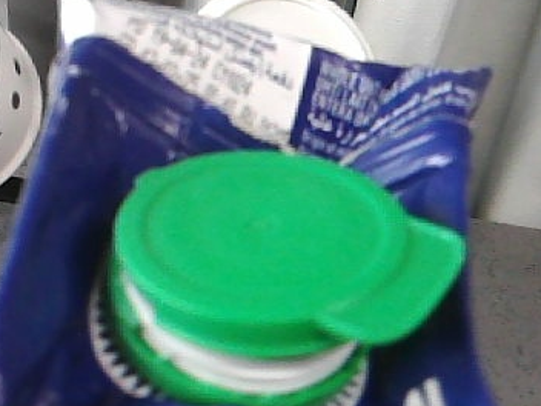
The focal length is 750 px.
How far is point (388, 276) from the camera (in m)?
0.067
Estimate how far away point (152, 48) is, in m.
0.087
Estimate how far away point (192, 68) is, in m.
0.087
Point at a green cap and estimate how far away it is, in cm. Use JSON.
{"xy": [262, 252], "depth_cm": 6.9}
